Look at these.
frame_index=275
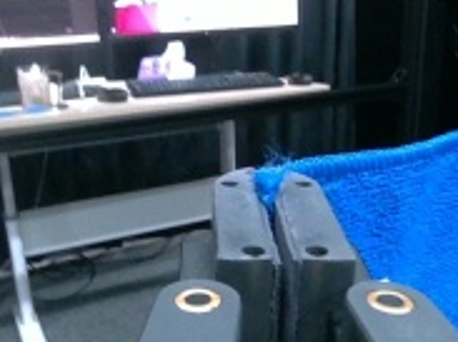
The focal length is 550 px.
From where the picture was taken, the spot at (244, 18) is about 1.75 meters away.
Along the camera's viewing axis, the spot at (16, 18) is 1.49 meters out.
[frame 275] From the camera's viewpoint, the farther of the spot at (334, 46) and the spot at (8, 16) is the spot at (334, 46).
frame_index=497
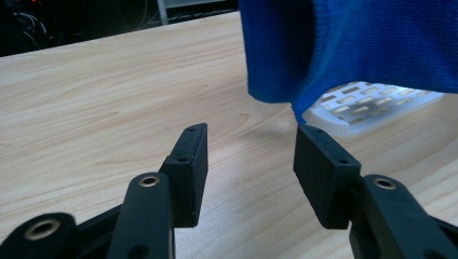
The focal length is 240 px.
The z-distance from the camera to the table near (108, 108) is 0.24 meters.
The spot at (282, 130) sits 0.22 meters from the camera.
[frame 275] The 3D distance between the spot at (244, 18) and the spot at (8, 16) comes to 0.71 meters.
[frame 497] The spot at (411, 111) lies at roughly 0.23 meters from the camera.
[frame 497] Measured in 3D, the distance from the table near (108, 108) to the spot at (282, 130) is 0.18 meters.
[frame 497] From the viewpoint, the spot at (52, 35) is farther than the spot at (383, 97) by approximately 1.17 meters.
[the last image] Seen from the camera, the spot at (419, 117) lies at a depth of 0.23 meters.
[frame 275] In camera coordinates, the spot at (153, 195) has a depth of 1.83 meters.
